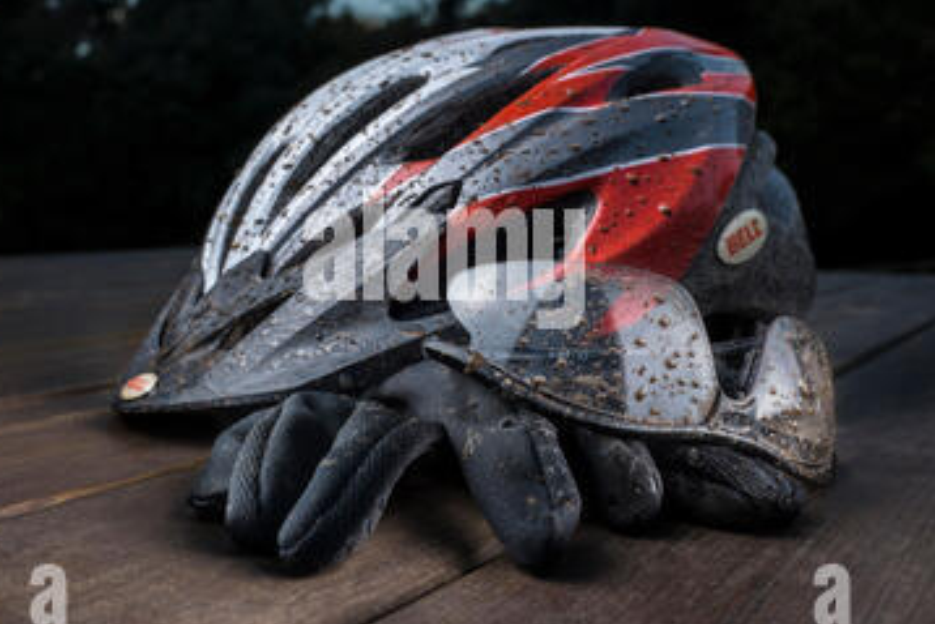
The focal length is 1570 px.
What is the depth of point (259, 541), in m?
0.454
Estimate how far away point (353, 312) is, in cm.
59.6
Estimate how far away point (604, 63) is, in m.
0.653
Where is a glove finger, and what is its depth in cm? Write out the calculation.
Position in the image: (353, 484)
Opposite edges: (293, 565), (406, 416)
Apparent size = √((406 − 293)² + (565 − 416)²) = 187 px
True size ≈ 5.5 cm
Depth = focal length × true size / apparent size = 1570 × 5.5 / 187 = 46.2 cm
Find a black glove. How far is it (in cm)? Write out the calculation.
Position in the image: (500, 455)
Opposite edges: (207, 466), (797, 486)
Apparent size = √((797 − 207)² + (486 − 466)²) = 590 px
True size ≈ 18.0 cm
Depth = focal length × true size / apparent size = 1570 × 18.0 / 590 = 47.9 cm
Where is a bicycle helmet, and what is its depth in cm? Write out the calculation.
Position in the image: (513, 155)
Opposite edges: (199, 254), (795, 207)
Apparent size = √((795 − 199)² + (254 − 207)²) = 598 px
True size ≈ 24.2 cm
Depth = focal length × true size / apparent size = 1570 × 24.2 / 598 = 63.5 cm
